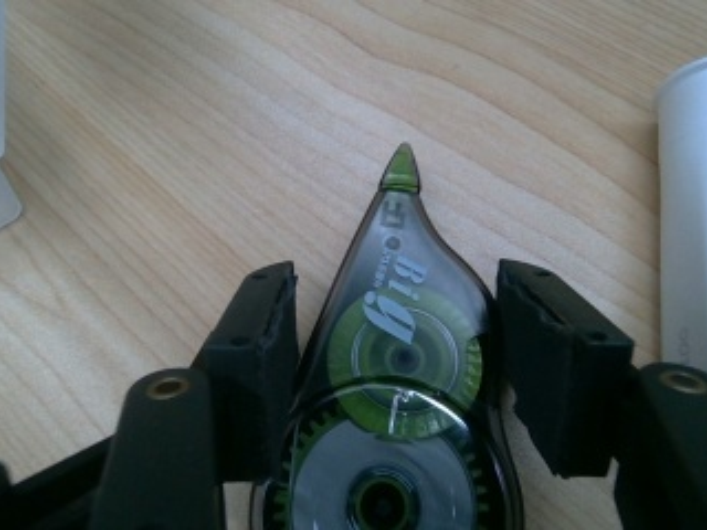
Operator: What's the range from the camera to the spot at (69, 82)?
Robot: That's 13.8 centimeters.
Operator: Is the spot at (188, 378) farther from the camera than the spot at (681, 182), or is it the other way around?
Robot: I'd go with the spot at (681, 182).
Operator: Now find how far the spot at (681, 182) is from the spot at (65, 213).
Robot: ~14.9 centimeters
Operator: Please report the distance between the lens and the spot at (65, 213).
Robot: Roughly 12.3 centimeters from the viewpoint.
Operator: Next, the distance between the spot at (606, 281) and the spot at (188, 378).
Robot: It comes to 9.9 centimeters.
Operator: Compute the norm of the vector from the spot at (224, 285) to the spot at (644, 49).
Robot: About 13.9 centimeters.
